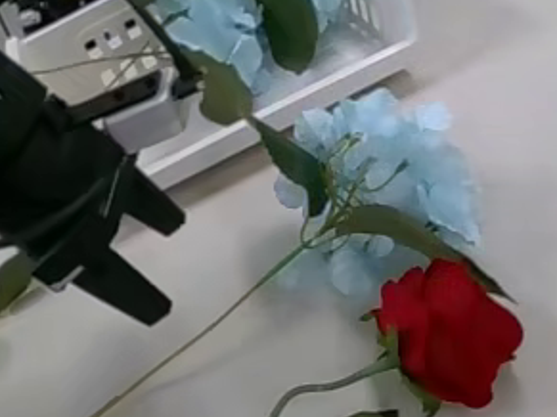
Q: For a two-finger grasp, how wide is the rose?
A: 0.073 metres
